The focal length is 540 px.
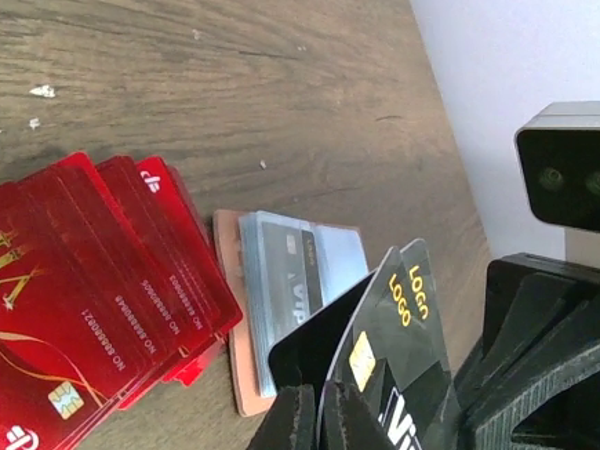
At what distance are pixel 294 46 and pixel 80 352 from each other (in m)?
0.29

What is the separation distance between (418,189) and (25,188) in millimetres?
416

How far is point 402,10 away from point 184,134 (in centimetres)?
47.5

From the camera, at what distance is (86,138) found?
235 mm

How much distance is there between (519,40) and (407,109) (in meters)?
0.23

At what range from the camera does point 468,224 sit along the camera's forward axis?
65.6 cm

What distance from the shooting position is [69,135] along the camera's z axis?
0.751ft

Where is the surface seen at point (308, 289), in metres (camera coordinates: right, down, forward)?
(0.005, 0.037, 0.314)

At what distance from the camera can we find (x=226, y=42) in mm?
340

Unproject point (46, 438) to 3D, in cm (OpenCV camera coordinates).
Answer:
(-8.6, 7.2, 18.4)

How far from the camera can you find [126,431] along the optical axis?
215 millimetres

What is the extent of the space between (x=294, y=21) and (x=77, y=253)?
0.29m

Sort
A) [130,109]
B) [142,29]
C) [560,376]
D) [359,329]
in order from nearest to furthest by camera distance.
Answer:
1. [359,329]
2. [560,376]
3. [130,109]
4. [142,29]

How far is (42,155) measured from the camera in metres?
0.22

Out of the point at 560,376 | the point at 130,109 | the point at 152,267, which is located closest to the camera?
the point at 560,376

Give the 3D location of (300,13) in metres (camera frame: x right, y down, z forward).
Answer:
(0.000, -0.171, 0.435)

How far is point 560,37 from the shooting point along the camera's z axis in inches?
26.13

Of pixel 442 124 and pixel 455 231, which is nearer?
pixel 455 231

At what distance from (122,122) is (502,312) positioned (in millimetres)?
189

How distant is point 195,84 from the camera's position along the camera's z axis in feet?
1.00

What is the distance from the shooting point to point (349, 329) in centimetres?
11.0

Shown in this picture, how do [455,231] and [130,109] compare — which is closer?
[130,109]

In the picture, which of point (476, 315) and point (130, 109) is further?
point (476, 315)
